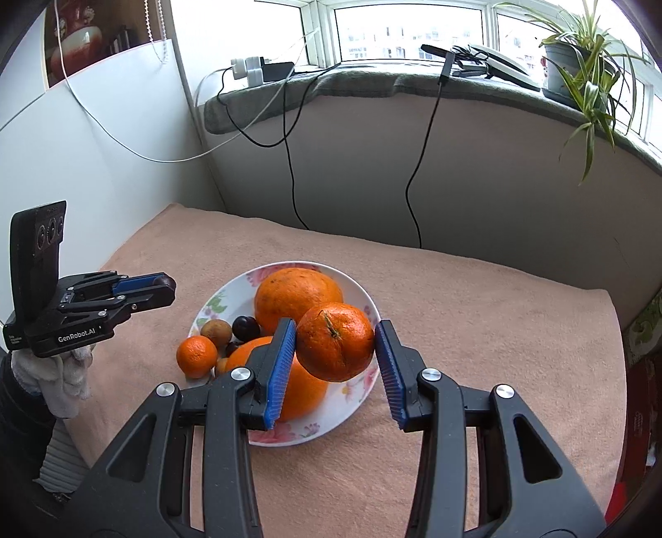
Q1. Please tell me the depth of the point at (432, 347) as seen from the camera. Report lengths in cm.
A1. 20.6

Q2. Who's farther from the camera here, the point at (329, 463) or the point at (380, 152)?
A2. point at (380, 152)

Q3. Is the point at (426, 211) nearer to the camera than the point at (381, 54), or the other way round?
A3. point at (426, 211)

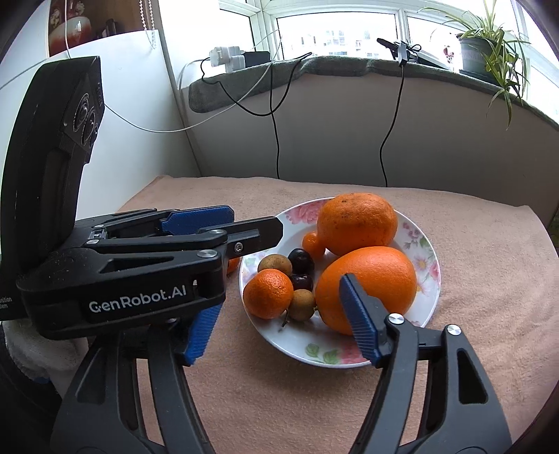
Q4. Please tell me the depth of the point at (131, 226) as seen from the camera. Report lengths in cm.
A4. 11.5

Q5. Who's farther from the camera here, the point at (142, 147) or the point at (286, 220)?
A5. point at (142, 147)

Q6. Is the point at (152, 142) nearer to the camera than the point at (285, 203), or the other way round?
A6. point at (285, 203)

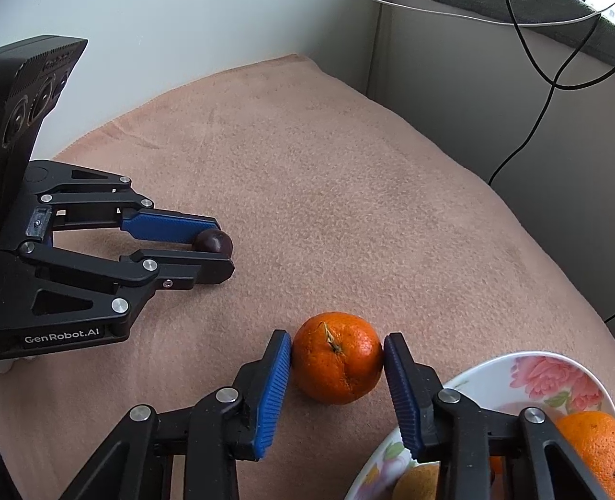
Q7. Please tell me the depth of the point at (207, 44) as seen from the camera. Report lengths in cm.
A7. 25.3

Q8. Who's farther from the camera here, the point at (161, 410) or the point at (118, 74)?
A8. point at (118, 74)

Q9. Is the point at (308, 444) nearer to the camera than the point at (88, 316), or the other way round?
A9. point at (88, 316)

